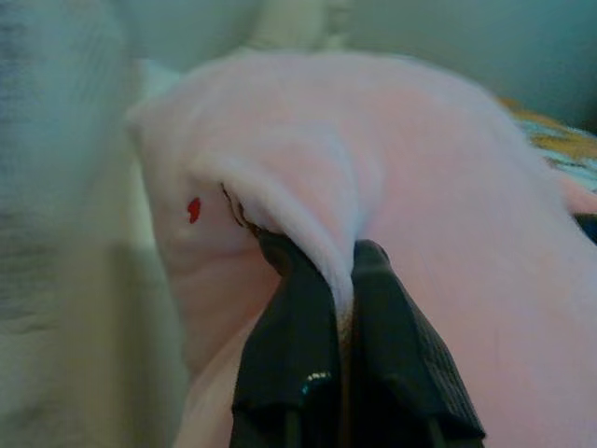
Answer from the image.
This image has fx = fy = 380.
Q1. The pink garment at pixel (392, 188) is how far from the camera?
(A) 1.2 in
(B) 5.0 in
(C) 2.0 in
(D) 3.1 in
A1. (B)

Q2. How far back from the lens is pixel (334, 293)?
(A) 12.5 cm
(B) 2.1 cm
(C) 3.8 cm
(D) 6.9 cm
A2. (D)

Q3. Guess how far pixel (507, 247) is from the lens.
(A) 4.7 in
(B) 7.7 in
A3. (A)

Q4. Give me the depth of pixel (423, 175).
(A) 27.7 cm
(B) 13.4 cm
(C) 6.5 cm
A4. (B)

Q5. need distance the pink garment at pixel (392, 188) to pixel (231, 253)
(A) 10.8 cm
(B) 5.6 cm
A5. (B)

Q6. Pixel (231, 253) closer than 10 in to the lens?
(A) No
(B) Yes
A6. (B)

